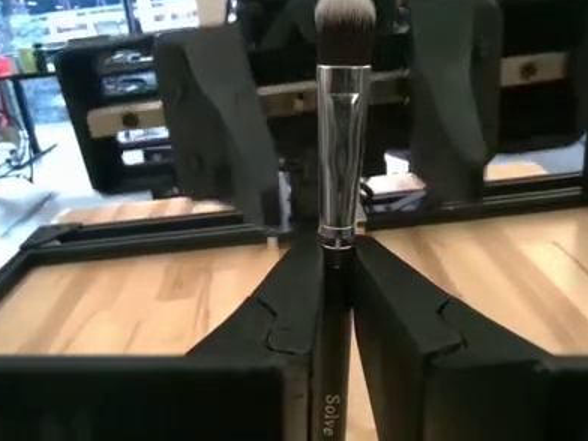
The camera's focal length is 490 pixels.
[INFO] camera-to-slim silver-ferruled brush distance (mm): 90
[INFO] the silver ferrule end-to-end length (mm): 36
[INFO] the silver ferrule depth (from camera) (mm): 93
